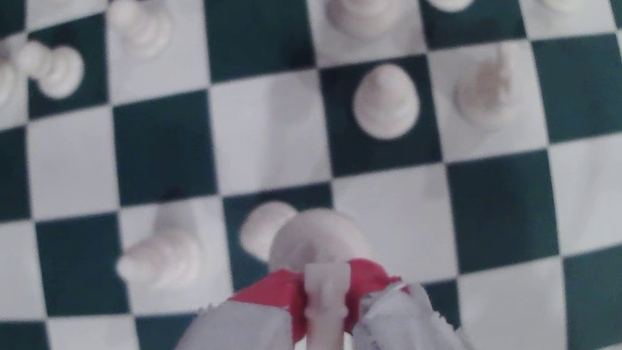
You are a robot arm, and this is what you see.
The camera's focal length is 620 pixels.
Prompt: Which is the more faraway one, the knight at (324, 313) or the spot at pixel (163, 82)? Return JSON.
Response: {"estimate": "spot at pixel (163, 82)"}

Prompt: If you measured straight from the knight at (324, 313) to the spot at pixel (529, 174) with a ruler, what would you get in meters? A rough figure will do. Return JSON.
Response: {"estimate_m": 0.12}

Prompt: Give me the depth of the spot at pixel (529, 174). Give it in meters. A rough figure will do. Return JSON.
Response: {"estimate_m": 0.19}

